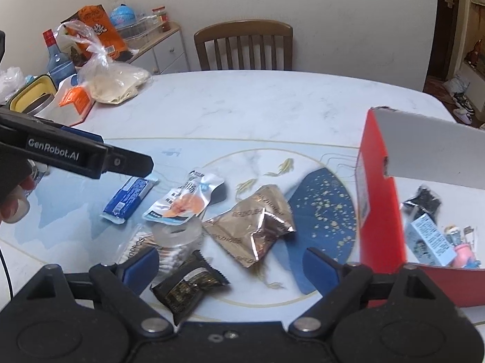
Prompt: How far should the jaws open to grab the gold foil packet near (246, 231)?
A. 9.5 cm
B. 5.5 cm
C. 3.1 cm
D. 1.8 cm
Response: A

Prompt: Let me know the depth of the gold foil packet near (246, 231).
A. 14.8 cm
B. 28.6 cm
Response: B

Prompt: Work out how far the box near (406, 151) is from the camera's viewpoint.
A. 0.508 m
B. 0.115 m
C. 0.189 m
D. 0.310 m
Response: D

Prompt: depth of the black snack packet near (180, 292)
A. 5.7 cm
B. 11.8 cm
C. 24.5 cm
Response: C

